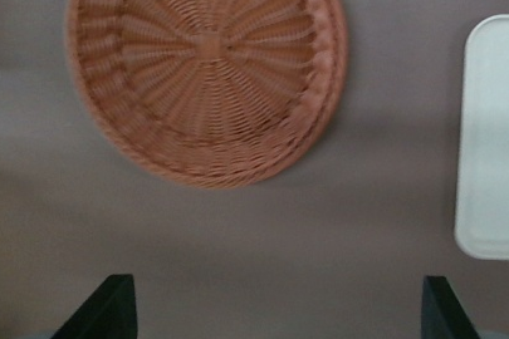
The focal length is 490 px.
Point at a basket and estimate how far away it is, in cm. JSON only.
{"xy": [207, 25], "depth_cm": 52.0}
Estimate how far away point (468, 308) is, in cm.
56.6
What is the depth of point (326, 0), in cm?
46.2
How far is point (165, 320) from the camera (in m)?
0.626
